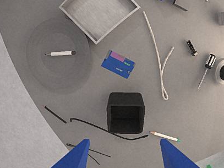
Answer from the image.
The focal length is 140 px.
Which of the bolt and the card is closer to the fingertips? It would be the card.
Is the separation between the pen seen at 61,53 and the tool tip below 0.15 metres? no
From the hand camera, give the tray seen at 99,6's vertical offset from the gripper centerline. 0.172 metres up in the tool frame.
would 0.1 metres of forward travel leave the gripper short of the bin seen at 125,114 yes
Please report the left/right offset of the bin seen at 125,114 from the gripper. 0.002 metres right or so.
